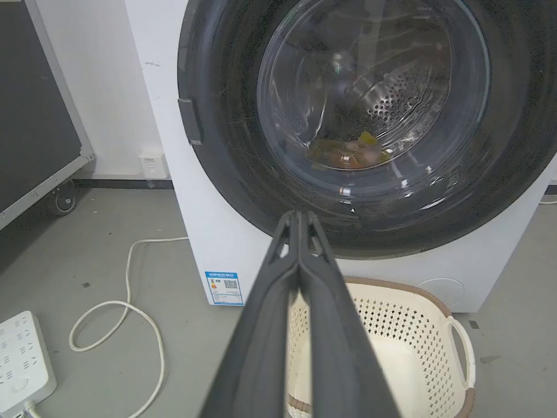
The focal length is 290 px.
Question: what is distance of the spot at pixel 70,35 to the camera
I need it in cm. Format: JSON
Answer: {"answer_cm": 89.4}

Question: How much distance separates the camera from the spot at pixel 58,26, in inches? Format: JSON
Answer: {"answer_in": 34.8}

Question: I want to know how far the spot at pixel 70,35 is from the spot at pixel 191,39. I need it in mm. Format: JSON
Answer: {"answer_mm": 850}

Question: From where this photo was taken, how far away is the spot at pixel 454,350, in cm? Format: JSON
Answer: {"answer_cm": 43.4}

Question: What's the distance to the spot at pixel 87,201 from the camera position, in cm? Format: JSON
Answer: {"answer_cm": 117.7}

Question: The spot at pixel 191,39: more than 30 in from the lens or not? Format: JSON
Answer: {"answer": false}

